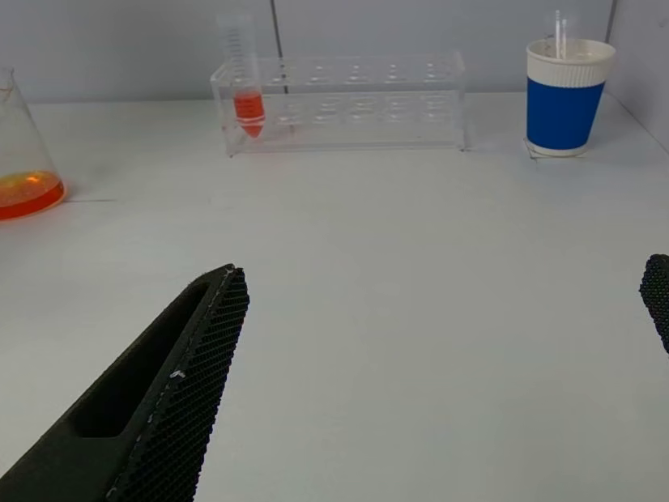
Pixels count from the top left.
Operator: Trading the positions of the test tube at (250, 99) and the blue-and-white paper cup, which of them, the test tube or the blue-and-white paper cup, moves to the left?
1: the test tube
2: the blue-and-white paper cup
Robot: 2
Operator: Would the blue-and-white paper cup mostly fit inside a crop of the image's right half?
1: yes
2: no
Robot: 1
